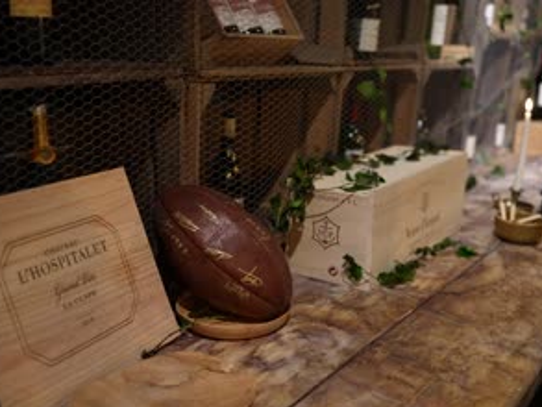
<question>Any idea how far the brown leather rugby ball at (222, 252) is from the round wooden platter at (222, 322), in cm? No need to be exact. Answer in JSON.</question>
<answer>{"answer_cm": 11}</answer>
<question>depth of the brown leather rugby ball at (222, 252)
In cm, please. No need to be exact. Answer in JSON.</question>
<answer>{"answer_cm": 125}</answer>
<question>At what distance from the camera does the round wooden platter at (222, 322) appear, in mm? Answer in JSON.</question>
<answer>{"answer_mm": 1289}</answer>
